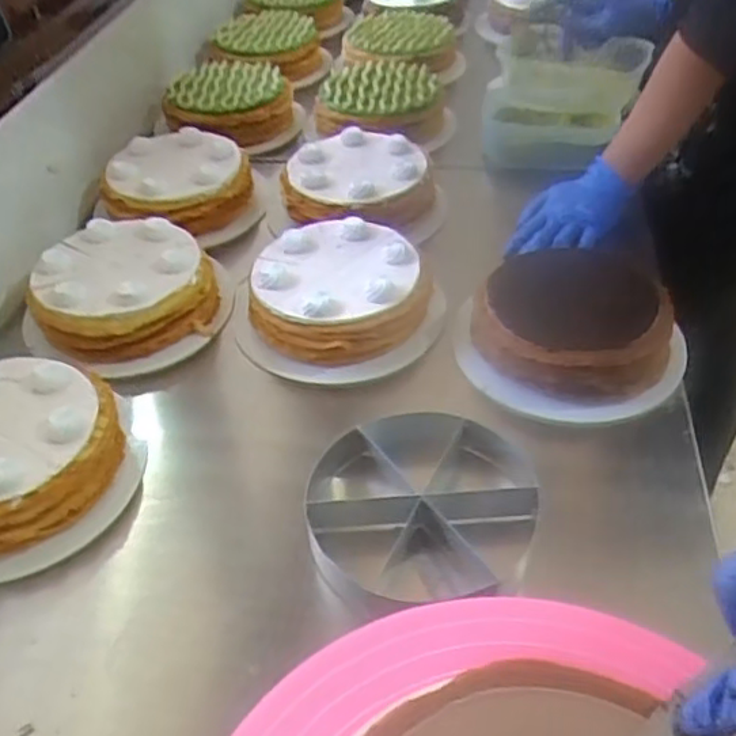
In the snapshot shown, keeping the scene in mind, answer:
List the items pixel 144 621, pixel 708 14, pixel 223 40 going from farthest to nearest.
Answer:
pixel 223 40
pixel 708 14
pixel 144 621

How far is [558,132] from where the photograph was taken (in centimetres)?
95.4

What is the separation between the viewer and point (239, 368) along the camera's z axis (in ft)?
2.417

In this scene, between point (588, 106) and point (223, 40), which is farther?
point (223, 40)

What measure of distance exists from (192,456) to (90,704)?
21.6cm

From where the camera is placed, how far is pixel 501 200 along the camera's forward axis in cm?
97.5

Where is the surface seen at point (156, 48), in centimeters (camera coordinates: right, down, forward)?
(-35.5, -53.7, 127.2)

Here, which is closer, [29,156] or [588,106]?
[29,156]

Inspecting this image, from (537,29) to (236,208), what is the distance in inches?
21.37

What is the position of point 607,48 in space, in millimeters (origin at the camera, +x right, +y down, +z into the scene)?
(340, -454, 1074)

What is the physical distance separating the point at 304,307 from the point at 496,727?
0.457 metres

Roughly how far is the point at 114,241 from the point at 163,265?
0.065 m

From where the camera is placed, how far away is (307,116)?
3.843 ft

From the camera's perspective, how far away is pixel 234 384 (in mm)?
724

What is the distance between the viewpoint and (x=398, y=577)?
55.6cm

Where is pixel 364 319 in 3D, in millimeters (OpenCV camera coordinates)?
(-3, -44, 693)

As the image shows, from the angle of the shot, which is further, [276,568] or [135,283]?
[135,283]

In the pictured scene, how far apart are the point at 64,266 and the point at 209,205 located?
20.0 centimetres

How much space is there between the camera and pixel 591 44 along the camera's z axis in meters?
1.048

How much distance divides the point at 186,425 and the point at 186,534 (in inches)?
4.72

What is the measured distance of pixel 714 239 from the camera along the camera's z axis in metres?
0.931

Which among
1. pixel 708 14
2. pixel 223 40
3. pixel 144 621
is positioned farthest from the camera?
pixel 223 40

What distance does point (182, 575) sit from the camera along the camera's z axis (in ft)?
1.843
